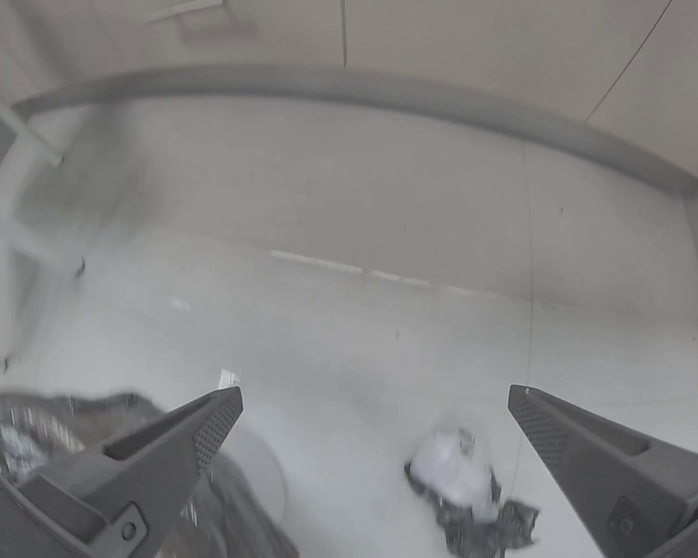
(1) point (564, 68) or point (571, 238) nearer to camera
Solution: point (564, 68)
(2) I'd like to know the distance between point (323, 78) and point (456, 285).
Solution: 415 millimeters
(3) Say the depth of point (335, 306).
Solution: 364 millimeters
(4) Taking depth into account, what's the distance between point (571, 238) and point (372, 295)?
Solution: 339 millimeters
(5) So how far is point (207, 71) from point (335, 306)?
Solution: 529 millimeters
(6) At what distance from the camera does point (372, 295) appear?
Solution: 366 millimeters
